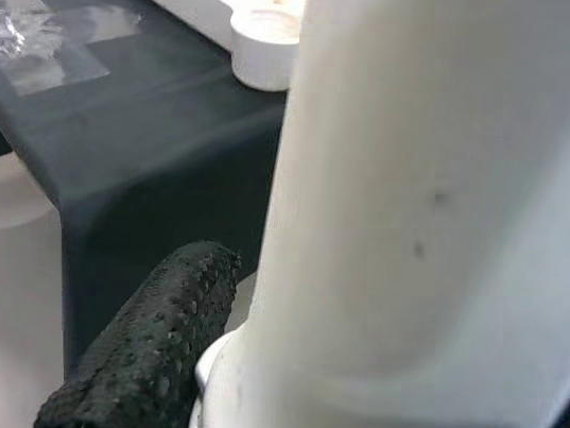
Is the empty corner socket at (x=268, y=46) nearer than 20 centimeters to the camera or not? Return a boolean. false
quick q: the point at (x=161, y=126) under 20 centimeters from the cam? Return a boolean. false
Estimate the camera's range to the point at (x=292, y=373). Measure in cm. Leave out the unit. 6.6
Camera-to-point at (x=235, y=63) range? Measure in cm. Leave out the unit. 30.3
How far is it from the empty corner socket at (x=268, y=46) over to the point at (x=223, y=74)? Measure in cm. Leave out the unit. 4.1
